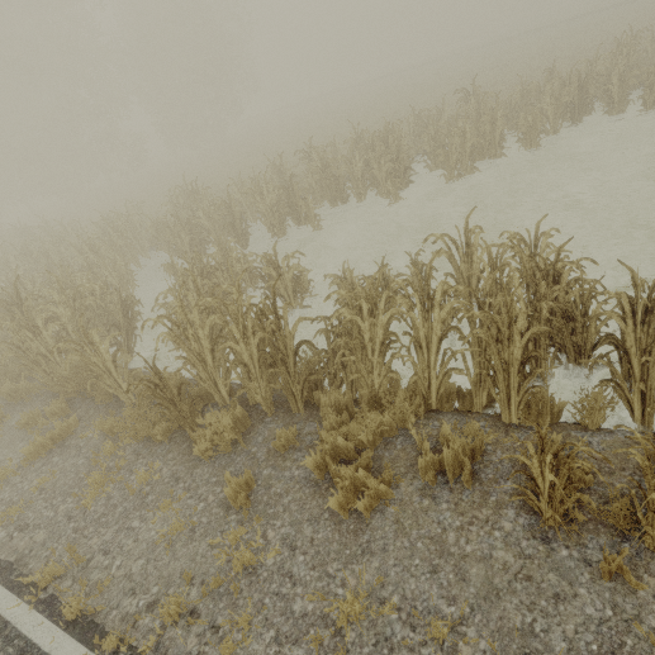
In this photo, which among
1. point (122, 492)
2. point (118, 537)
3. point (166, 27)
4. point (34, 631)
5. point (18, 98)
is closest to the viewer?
point (34, 631)

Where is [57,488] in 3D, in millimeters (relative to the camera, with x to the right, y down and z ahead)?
(-3692, 2215, 5745)

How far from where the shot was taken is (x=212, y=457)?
5242 mm

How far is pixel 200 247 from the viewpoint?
12655 millimetres

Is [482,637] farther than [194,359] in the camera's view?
No

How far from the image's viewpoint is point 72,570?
14.7 feet

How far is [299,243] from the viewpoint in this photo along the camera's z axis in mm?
12423

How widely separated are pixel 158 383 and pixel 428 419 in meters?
3.52

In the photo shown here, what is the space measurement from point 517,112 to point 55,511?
1660 centimetres

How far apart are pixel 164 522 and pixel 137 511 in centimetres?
50

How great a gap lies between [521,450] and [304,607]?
7.75ft

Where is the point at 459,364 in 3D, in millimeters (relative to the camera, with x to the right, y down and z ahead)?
(2105, 585, 6328)

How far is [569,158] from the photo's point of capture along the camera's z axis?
11.8 metres

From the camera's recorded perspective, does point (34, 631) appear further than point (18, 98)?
No

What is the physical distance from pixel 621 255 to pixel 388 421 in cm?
606

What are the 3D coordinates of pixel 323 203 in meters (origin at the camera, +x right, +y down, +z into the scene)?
(-0.09, -4.32, 14.21)

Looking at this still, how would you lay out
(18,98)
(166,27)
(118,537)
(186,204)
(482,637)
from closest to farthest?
(482,637), (118,537), (186,204), (18,98), (166,27)

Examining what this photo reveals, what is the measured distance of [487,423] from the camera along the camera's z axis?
433cm

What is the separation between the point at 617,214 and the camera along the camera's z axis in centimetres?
850

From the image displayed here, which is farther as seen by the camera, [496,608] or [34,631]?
[34,631]

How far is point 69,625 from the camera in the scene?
386 cm
